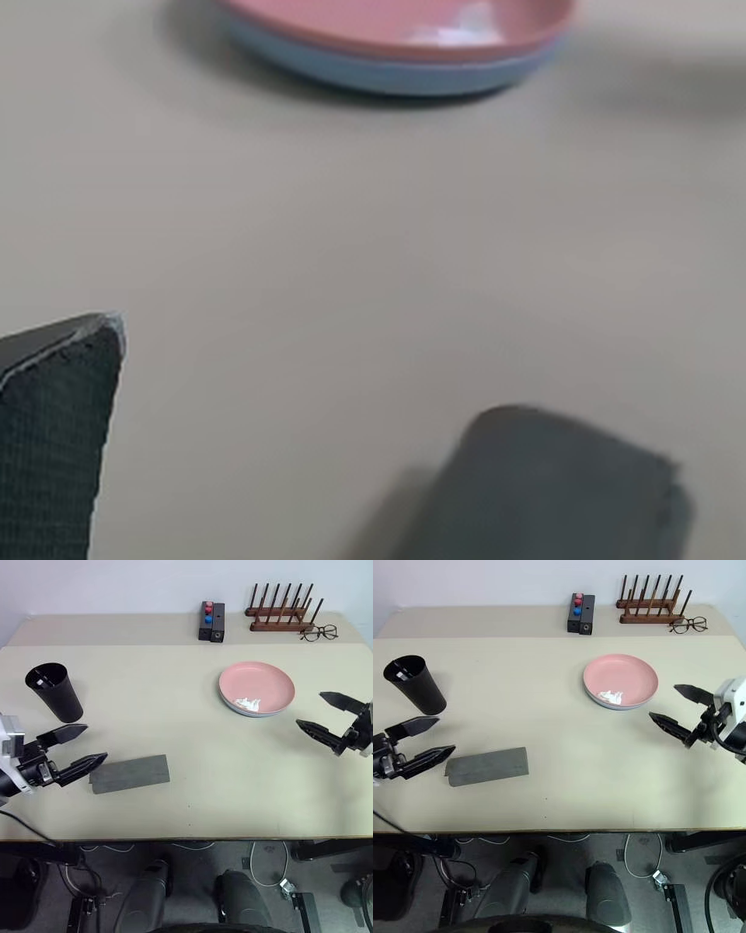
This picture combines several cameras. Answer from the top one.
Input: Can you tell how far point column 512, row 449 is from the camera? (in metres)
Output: 0.243
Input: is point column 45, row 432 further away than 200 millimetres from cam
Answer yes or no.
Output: No
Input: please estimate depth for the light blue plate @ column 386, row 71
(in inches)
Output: 16.4
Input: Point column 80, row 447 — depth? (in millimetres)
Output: 91
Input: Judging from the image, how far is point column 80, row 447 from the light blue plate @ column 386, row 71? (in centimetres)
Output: 34.5
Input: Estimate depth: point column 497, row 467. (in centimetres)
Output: 24.0
